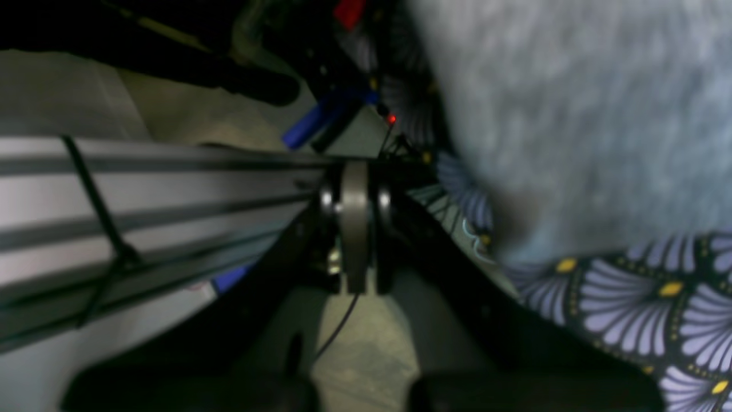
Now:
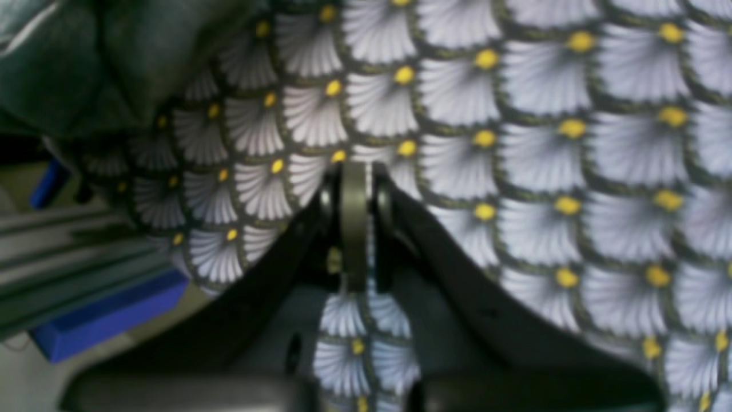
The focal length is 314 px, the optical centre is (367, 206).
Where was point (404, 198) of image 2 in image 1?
on the gripper
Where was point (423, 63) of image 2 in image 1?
out of view
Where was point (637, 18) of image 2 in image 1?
out of view
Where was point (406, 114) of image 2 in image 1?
out of view
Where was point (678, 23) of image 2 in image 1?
out of view
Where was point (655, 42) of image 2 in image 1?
out of view
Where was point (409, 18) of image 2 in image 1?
out of view
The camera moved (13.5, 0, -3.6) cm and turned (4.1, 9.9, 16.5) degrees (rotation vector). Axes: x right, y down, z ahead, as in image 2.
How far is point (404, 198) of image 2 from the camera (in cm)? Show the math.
Match in image 1: it moves with the camera, so can't triangulate
Depth by eye ≈ 9.4 cm
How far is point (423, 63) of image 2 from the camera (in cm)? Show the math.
Match in image 1: out of view, so can't triangulate
Depth by eye ≈ 11.1 cm
